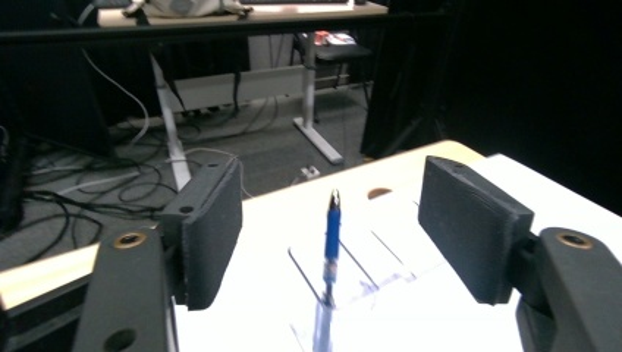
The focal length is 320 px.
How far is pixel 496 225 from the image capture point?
0.08m

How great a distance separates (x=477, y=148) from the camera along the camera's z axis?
1.28m

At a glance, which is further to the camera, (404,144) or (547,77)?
(404,144)

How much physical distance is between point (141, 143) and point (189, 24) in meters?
1.08

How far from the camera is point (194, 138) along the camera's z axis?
1.81 m

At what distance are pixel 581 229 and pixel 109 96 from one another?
2.04m

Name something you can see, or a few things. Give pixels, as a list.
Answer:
- holder (371, 267)
- pen (332, 235)

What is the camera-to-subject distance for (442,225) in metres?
0.10

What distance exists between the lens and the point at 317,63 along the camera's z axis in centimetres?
185.7

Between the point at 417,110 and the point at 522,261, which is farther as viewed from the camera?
the point at 417,110

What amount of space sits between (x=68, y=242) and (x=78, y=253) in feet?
3.33

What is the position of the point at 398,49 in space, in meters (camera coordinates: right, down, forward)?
(0.348, -0.509, 1.270)

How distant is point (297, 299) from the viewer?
0.32 meters

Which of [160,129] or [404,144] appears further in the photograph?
[160,129]

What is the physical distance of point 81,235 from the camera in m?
1.20

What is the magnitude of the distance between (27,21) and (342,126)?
1.51 m

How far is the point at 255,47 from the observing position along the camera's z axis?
1995mm

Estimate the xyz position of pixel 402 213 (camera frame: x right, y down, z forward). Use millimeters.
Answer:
(122, 50, 426)
